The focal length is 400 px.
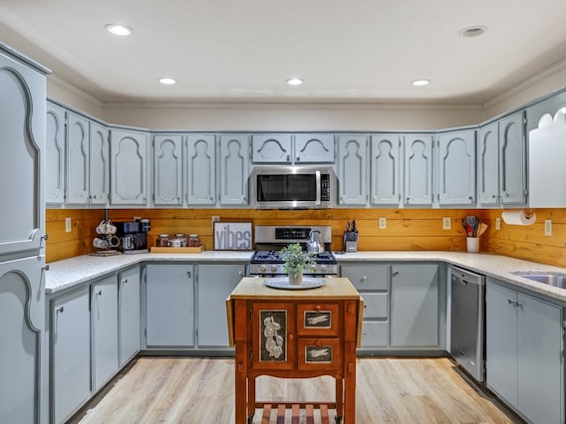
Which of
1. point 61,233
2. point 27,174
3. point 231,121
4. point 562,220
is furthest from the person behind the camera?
point 231,121

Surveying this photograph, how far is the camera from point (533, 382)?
233cm

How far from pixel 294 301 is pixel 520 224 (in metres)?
2.28

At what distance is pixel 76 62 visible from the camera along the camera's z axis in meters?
3.15

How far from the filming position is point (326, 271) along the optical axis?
3640mm

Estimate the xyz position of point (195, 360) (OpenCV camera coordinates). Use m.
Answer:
(-0.79, 1.36, 3.70)

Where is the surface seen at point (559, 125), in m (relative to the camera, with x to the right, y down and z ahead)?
(1.95, -0.61, 2.78)

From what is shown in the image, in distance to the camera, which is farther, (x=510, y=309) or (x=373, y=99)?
(x=373, y=99)

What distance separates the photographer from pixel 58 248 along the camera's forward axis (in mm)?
3495

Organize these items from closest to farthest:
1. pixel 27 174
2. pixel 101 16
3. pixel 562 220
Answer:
pixel 27 174
pixel 101 16
pixel 562 220

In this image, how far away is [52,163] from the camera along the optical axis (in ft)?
9.40

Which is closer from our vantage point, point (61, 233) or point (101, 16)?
point (101, 16)

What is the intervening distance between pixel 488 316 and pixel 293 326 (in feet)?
5.21

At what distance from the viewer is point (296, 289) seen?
7.79ft

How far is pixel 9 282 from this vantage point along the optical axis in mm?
1895

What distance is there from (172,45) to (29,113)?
1.14 meters

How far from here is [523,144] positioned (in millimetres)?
2964

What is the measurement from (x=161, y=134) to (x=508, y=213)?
3.31 m

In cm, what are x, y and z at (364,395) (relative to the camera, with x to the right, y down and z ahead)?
(60, 136, 296)

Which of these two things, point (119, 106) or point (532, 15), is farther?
point (119, 106)

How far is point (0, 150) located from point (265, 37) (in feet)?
5.44

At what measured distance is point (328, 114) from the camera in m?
4.30

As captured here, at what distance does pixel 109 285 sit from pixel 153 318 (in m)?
0.78
